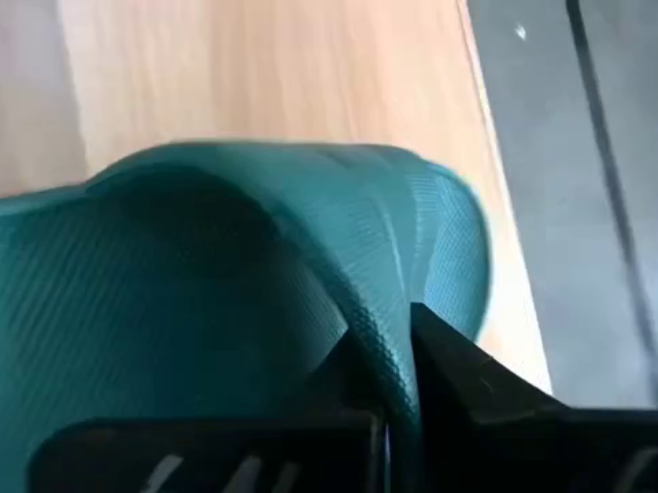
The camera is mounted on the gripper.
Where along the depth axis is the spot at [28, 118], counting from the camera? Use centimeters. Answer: 20.2
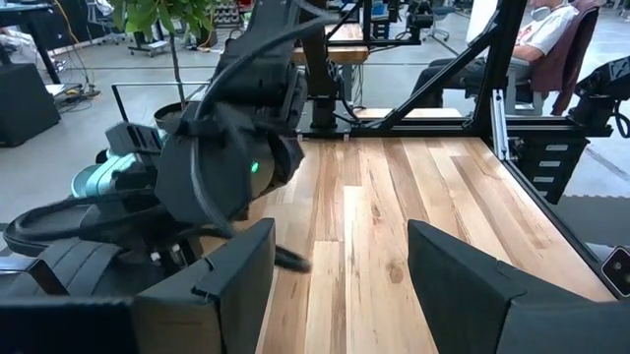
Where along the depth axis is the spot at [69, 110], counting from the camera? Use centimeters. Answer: 384.8
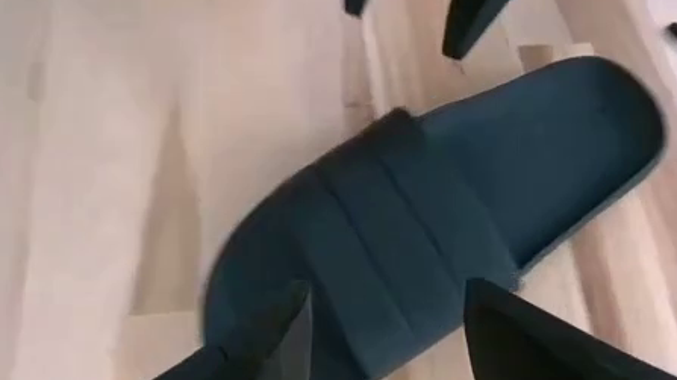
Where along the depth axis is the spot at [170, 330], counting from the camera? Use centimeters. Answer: 22.1
